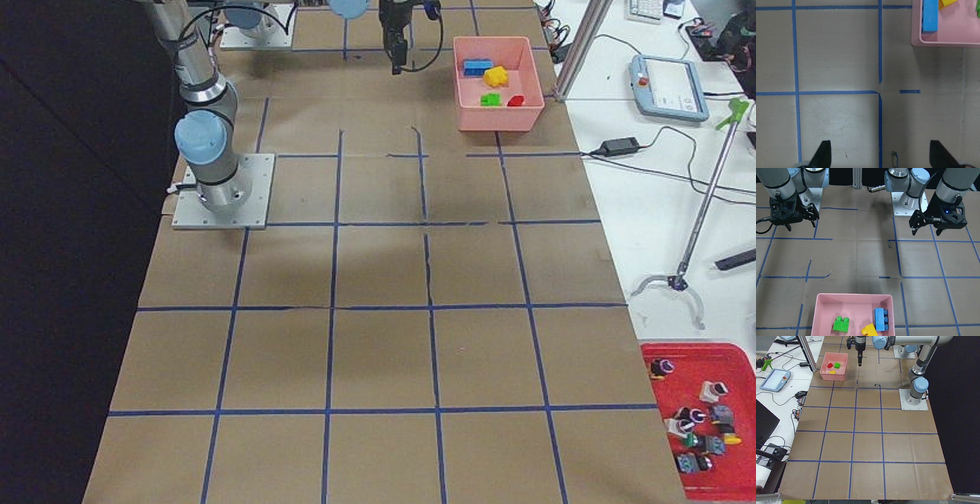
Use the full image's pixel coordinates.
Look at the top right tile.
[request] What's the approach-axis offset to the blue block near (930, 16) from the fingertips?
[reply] 28.7 centimetres ahead.
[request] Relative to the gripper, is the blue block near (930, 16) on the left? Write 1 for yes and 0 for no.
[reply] 0
